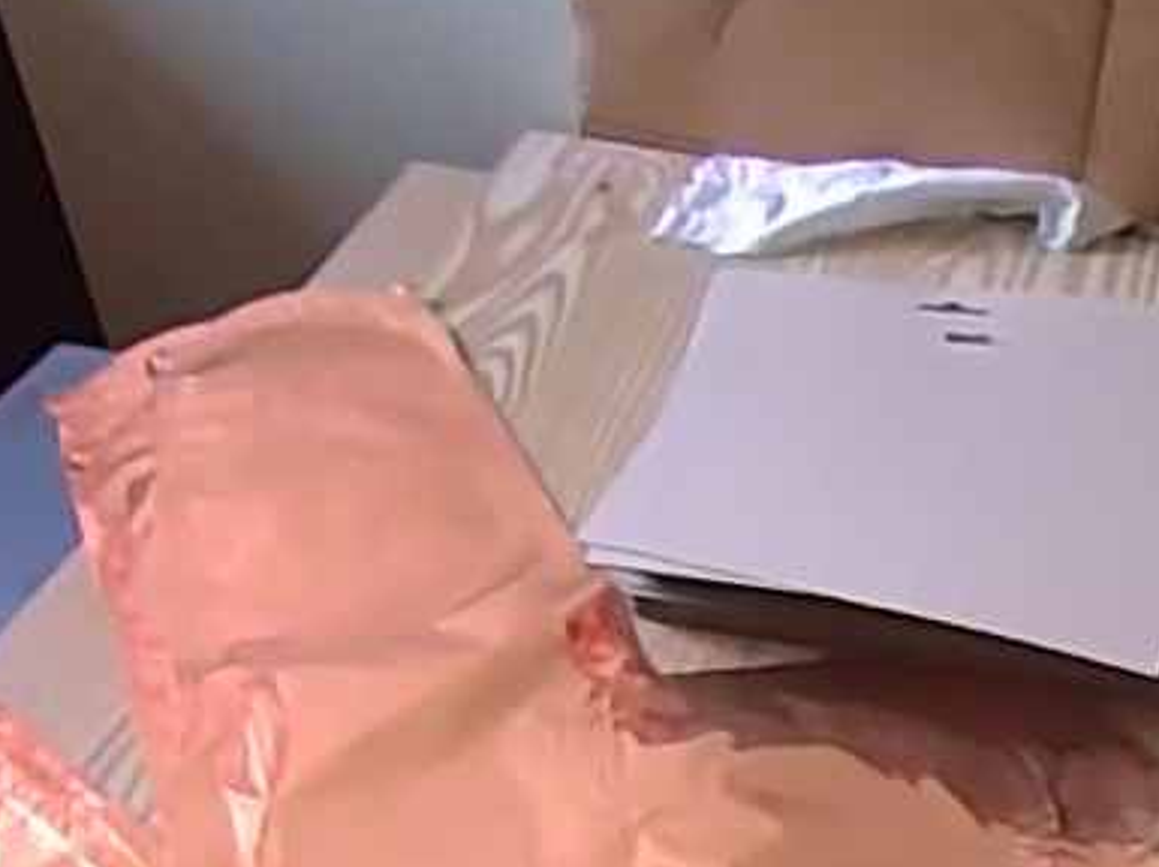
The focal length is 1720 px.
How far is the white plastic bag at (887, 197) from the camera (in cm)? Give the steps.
Endpoints: (660, 213), (1120, 213)
Real size ≈ 20.4 cm
Size in the image = 1120 - 660 = 460 px
Distance from the camera = focal length * real size / size in the image = 1720 * 20.4 / 460 = 76.3 cm
